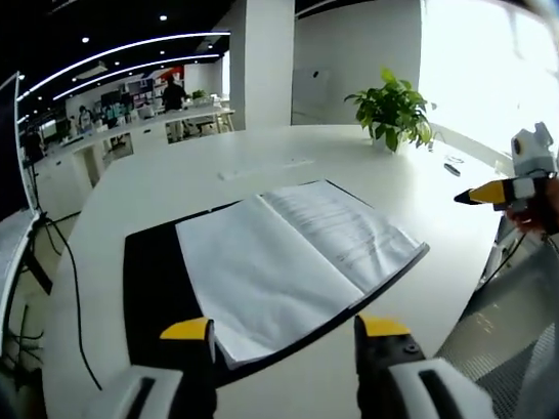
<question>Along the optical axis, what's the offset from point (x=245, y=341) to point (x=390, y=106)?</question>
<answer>Looks like 53.0 cm.</answer>
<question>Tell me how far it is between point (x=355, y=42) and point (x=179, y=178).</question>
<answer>Somewhere around 318.4 cm.</answer>
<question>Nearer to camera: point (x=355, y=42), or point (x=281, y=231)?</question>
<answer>It looks like point (x=281, y=231) is nearer.</answer>
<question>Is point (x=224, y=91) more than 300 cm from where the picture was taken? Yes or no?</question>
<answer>yes</answer>
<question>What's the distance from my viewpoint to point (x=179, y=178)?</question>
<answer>I'd say 57.1 cm.</answer>
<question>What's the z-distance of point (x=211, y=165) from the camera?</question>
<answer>Roughly 65.6 cm from the viewpoint.</answer>
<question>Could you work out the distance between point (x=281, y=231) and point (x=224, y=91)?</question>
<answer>roughly 648.3 cm</answer>
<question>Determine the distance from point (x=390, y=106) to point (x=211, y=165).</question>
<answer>Somewhere around 73.3 cm.</answer>
